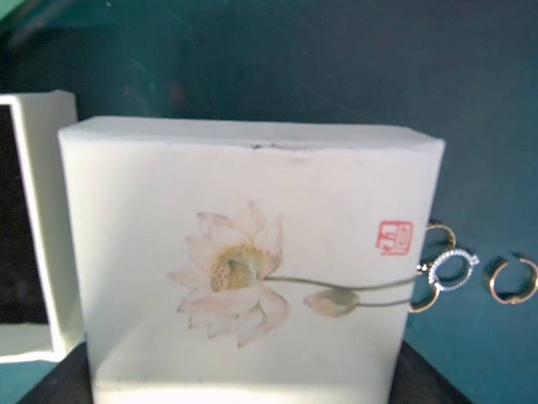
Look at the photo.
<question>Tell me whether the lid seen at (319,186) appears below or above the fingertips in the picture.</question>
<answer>above</answer>
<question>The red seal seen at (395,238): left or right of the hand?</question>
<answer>right</answer>
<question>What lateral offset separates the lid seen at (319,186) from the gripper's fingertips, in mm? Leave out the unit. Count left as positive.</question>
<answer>-19</answer>
